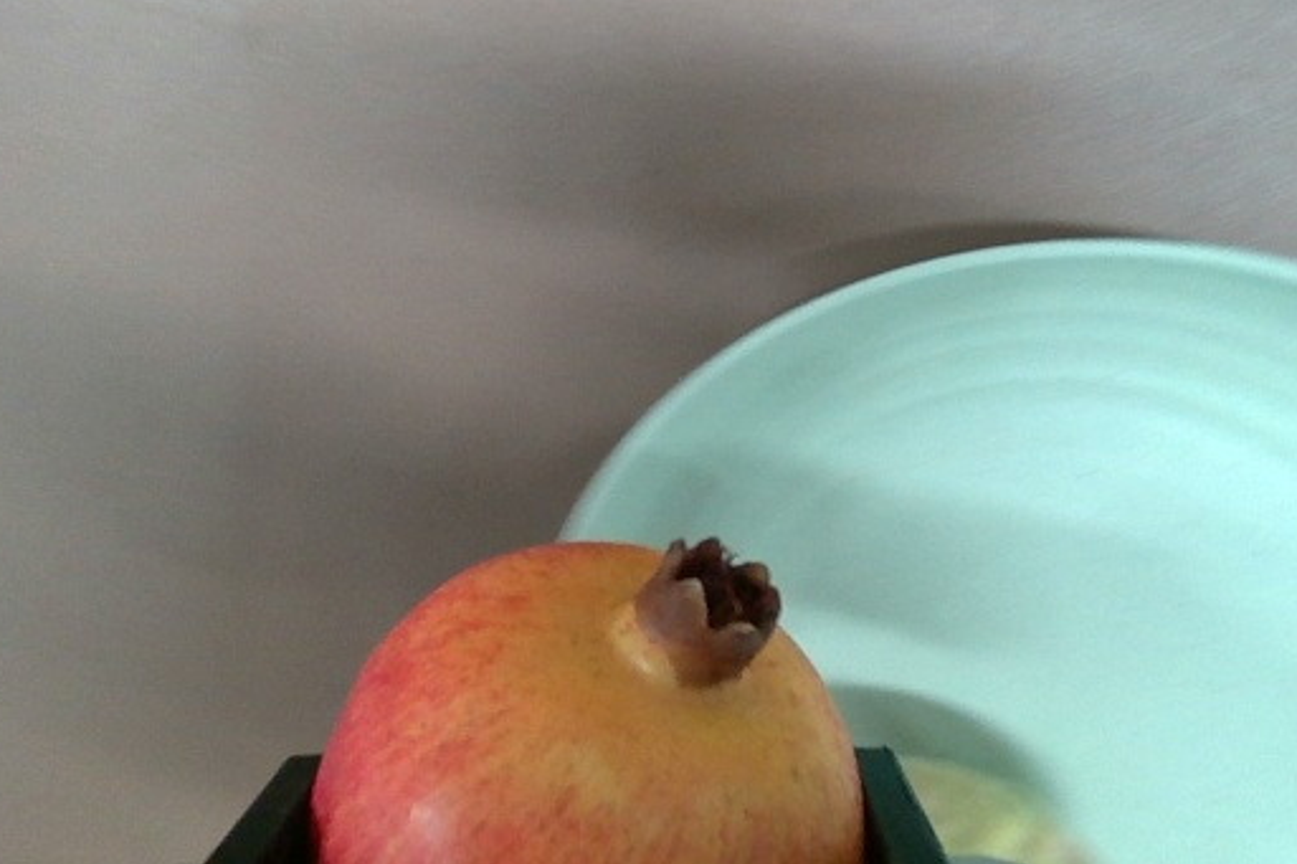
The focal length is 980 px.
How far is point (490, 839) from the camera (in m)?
0.108
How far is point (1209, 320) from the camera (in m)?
0.181
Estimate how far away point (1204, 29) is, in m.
0.176
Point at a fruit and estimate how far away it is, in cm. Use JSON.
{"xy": [586, 796], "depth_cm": 10.9}
